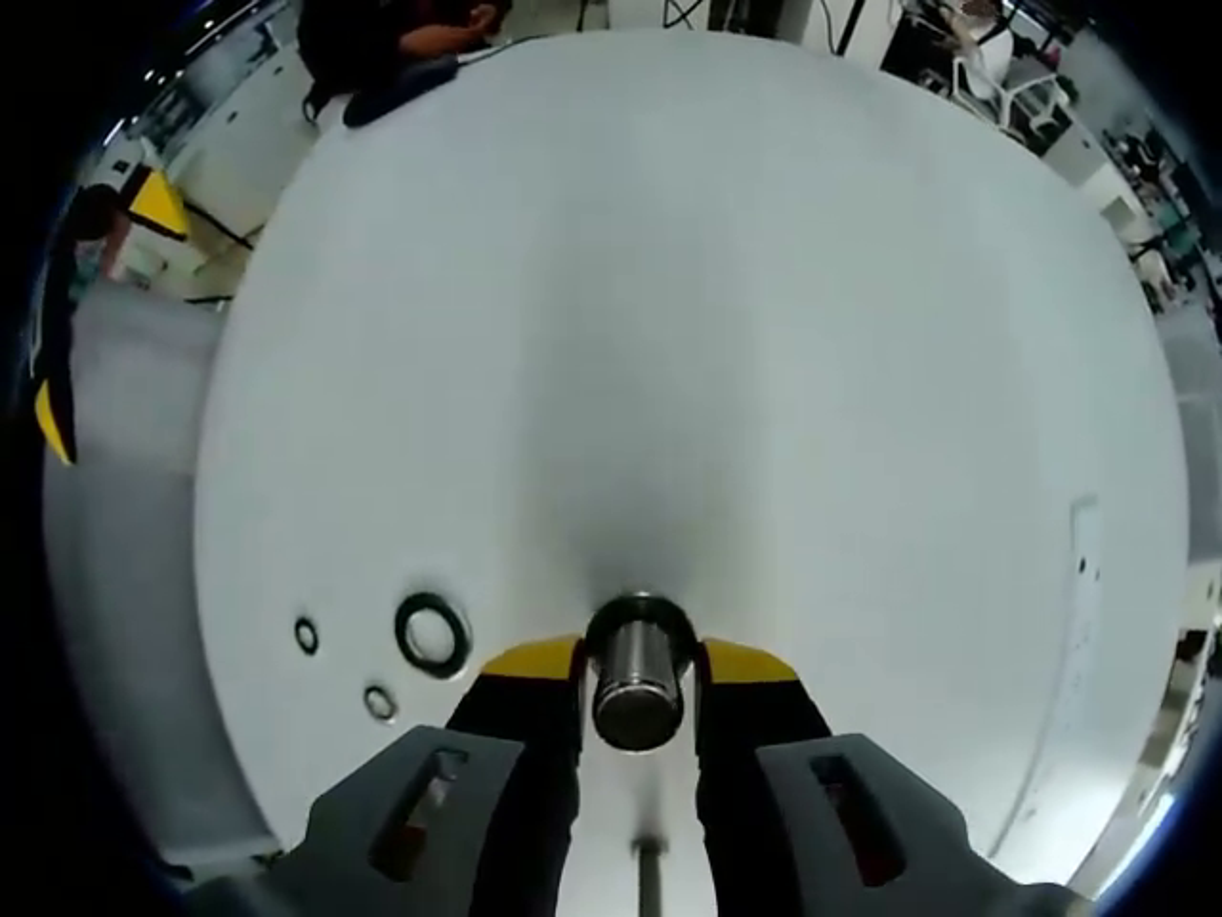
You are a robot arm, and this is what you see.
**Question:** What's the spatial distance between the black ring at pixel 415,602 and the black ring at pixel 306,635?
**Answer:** about 7.8 cm

